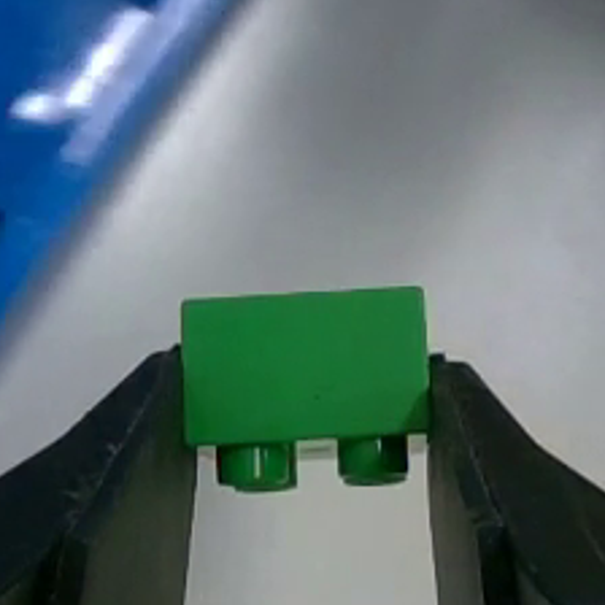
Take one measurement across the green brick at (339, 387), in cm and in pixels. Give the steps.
Actual size: about 3.1 cm
Opposite edges: (185, 396), (428, 383)
Size in pixels = sqrt((428 - 185)^2 + (396 - 383)^2) = 243 px
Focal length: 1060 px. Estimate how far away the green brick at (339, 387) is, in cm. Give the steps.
Depth = focal length * actual size / size in pixels = 1060 * 3.1 / 243 = 13.5 cm
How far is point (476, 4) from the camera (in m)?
0.320
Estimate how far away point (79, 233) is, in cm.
28.7
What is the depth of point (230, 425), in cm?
13.3
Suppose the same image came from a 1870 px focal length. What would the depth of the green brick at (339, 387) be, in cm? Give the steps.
Depth = focal length * actual size / size in pixels = 1870 * 3.1 / 243 = 23.9 cm
